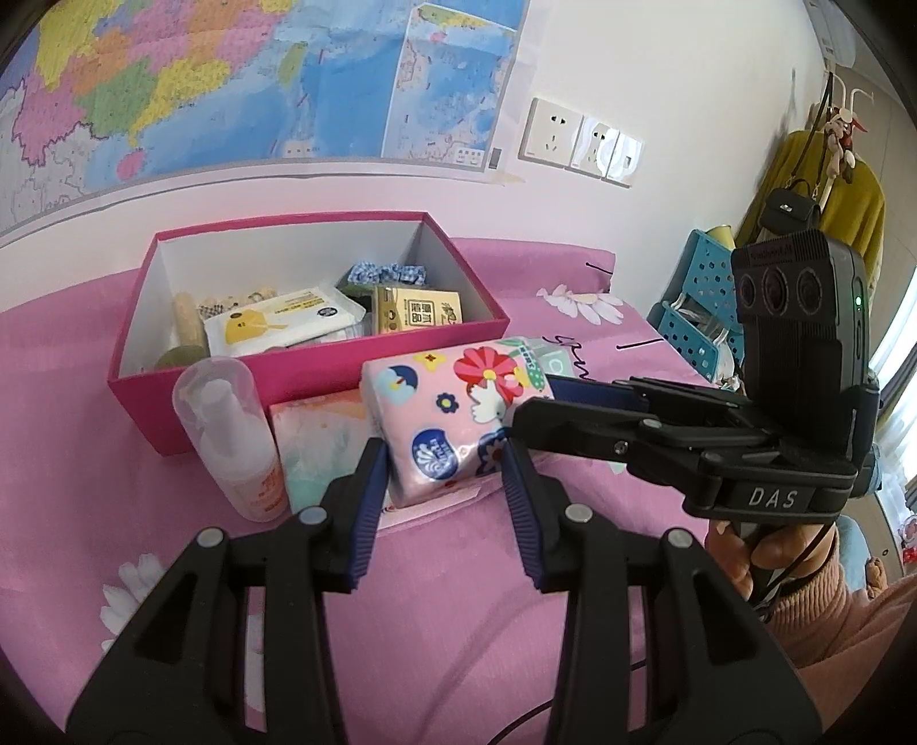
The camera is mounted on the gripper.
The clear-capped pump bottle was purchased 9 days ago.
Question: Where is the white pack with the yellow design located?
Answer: In the open pink box.

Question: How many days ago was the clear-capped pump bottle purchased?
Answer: The clear-capped pump bottle was purchased 9 days ago.

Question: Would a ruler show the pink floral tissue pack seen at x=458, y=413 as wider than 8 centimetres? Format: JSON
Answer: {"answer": false}

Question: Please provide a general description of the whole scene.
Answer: A black gripper extends over a table covered with a pink-purple floral cloth, where an open box holds several small items. A colourful map hangs on the white wall behind the table, close to some electrical sockets. On the right, a hand holds another black device marked DAS, with a blue basket and a hanging yellow-green garment in the background.

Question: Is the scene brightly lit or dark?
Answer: The scene is brightly lit.

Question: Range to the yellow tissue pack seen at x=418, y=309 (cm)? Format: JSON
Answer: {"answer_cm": 28.2}

